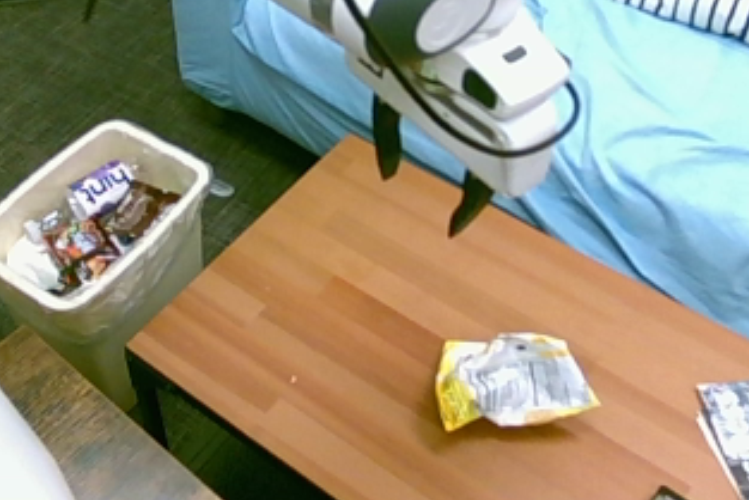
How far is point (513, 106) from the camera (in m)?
0.632
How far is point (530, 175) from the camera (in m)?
0.679
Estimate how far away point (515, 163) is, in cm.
66.3
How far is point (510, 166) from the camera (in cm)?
66.8
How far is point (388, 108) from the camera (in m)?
0.792
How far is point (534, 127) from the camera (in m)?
0.654
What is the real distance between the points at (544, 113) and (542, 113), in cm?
0.2
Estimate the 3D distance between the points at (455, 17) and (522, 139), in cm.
12.7
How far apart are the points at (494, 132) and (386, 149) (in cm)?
15.7
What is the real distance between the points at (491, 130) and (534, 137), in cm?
3.4
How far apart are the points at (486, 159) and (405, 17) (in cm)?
18.8
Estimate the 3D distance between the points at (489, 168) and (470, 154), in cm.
2.1
